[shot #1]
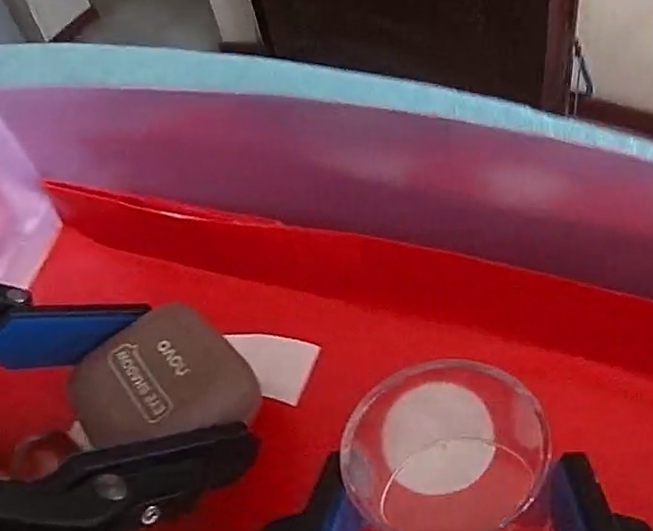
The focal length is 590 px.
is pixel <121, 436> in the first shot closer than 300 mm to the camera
Yes.
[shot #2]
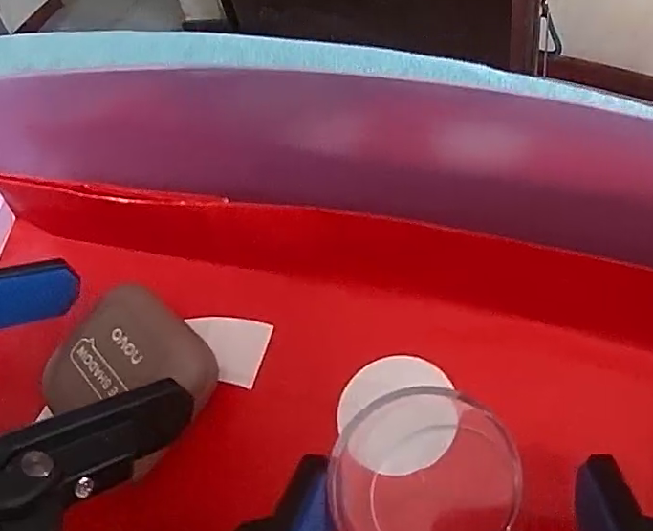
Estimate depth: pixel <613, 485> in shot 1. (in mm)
124
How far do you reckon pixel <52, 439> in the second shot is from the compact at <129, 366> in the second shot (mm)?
45
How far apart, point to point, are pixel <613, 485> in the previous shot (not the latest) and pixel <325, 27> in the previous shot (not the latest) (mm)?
1164
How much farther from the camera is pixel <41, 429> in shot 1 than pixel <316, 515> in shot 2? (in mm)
82
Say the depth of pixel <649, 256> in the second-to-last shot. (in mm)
119
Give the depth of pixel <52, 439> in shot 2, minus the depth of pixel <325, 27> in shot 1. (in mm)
-1044
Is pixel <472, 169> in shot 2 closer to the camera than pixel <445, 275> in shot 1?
Yes.
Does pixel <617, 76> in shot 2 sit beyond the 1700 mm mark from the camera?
No.
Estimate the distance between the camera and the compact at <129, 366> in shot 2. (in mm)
148
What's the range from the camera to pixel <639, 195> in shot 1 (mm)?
110
